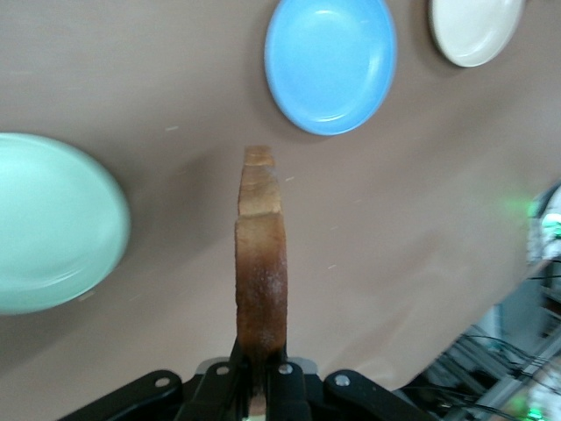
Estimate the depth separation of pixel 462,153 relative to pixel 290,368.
About 53.5 centimetres
